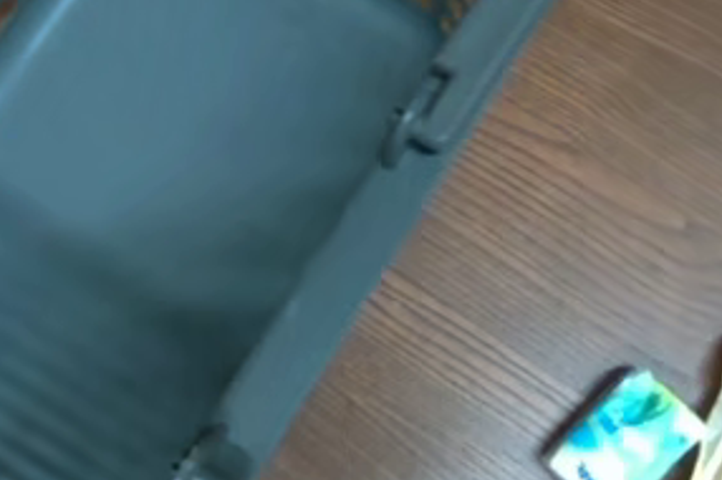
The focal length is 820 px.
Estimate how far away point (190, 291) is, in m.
0.441
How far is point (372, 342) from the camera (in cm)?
46.5
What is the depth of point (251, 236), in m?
0.446
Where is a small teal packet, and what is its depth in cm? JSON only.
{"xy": [627, 443], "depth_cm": 42.9}
